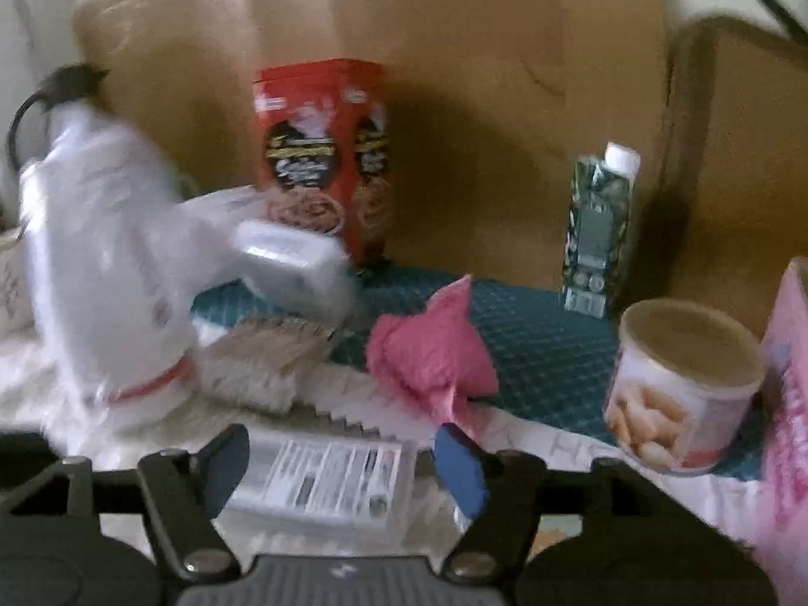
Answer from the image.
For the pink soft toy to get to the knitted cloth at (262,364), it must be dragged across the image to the left.
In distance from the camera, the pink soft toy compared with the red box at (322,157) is closer.
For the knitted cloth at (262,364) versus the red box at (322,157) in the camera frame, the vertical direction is down.
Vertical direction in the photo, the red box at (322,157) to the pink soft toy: down.
